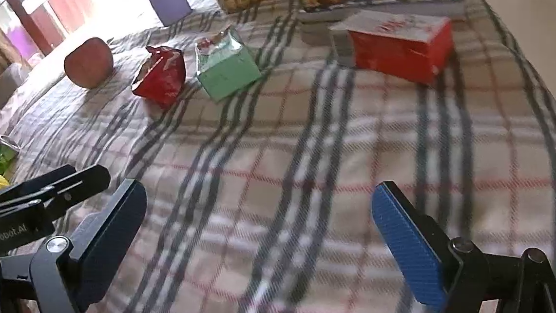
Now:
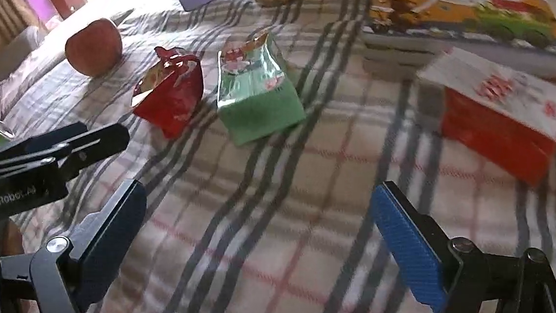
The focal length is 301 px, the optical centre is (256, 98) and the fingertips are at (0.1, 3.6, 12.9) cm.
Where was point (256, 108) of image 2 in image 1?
[224, 71]
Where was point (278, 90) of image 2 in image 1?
[239, 55]
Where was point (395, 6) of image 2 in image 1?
out of view
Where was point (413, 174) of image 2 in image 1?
[335, 91]
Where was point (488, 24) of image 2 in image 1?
out of view
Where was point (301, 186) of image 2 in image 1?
[260, 118]
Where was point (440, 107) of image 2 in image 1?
[351, 47]
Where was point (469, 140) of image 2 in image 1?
[375, 65]
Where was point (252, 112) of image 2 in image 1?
[222, 74]
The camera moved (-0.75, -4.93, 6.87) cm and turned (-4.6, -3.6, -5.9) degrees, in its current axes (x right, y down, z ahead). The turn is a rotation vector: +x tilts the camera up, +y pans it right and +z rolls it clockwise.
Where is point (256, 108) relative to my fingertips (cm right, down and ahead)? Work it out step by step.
In image 1: (224, 71)
Lens distortion: small
Without the rotation = (224, 71) rotated by (4.6, 3.6, 5.9) degrees = (247, 44)
Parallax in y = 44 - 108 = -64 px
Pixels from centre = 44 - 98 = -54 px
Depth = (focal length * move down - pixels from centre * move ahead) / parallax = (301 * (-4.93) - (-54) * 6.87) / (-64) = (-1483.93 - (-370.98)) / (-64) = -1112.95 / (-64) = 17.4 cm
Right of the camera = (x - centre x) * depth / focal length = (256 - 256) * 17.4 / 301 = 0.0 cm
Down from the camera = (y - centre y) * depth / focal length = (108 - 98) * 17.4 / 301 = 0.6 cm
Offset = (right, down, depth) - fingertips = (0.0, 0.6, 17.4) - (0.1, 3.6, 12.9) = (-0.1, -3.0, 4.5) cm
Between the fingers? no
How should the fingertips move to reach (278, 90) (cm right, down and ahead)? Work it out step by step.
In image 1: (239, 55)
Lens distortion: small
Without the rotation = (239, 55) rotated by (4.6, 3.6, 5.9) degrees = (264, 30)
Parallax in y = 30 - 90 = -60 px
Pixels from centre = 30 - 98 = -68 px
Depth = (focal length * move down - pixels from centre * move ahead) / parallax = (301 * (-4.93) - (-68) * 6.87) / (-60) = (-1483.93 - (-467.16)) / (-60) = -1016.77 / (-60) = 16.9 cm
Right of the camera = (x - centre x) * depth / focal length = (278 - 256) * 16.9 / 301 = 1.2 cm
Down from the camera = (y - centre y) * depth / focal length = (90 - 98) * 16.9 / 301 = -0.4 cm
Offset = (right, down, depth) - fingertips = (1.2, -0.4, 16.9) - (0.1, 3.6, 12.9) = (1.1, -4.0, 4.0) cm
Between the fingers? no
